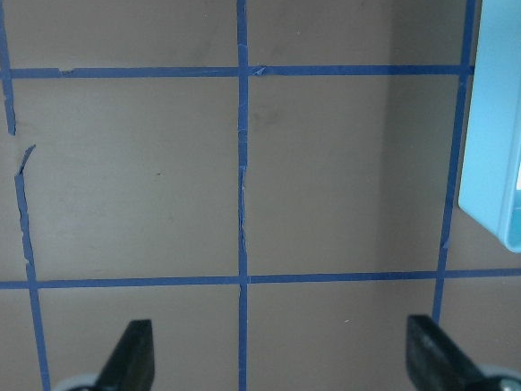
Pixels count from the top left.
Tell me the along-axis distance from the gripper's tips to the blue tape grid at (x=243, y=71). 11.6 inches.
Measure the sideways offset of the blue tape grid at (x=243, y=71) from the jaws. 0.6 inches to the left.
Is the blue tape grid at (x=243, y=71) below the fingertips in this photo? No.
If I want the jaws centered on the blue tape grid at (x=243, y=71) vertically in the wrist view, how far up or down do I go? 5.4 inches up.
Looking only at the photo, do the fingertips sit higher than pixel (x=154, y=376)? Yes.
